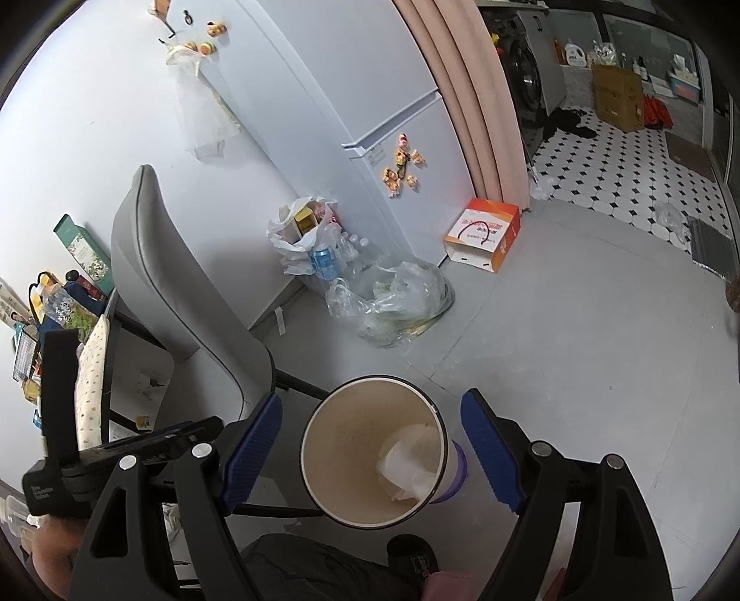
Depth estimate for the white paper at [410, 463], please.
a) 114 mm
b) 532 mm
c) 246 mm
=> b
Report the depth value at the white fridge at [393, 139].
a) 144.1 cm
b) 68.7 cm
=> b
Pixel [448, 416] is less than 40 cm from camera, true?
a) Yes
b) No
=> b
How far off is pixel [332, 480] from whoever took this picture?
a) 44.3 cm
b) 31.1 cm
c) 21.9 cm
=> a
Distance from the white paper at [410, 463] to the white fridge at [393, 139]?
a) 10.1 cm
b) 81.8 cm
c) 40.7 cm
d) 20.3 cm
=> b
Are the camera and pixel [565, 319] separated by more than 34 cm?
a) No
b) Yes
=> b
